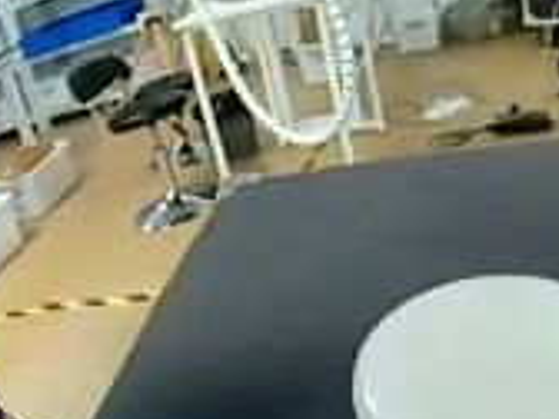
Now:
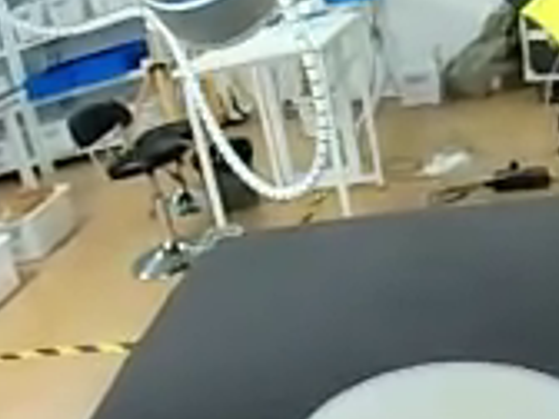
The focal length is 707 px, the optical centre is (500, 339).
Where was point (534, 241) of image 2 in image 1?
[541, 181]
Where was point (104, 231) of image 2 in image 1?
[105, 185]
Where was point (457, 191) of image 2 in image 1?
[459, 135]
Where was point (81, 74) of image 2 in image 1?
[76, 30]
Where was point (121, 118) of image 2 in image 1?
[119, 71]
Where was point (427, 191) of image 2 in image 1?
[428, 135]
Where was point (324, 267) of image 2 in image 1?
[344, 210]
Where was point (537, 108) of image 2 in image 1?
[537, 52]
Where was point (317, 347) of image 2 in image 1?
[343, 286]
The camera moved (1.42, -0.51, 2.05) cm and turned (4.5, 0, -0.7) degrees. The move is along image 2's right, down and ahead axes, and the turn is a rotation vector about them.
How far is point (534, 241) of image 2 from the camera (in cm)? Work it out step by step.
Match in image 1: (541, 181)
Lens distortion: small
Corrected for the turn = (541, 181) rotated by (-4.5, 0, 0.7) degrees = (542, 239)
Parallax in x = 542 - 534 = 8 px, too small to triangulate
Depth by eye ~ 56.3 cm
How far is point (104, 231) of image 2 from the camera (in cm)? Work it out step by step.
Match in image 1: (105, 185)
Lens distortion: too large to triangulate
Depth by eye ~ 278.1 cm
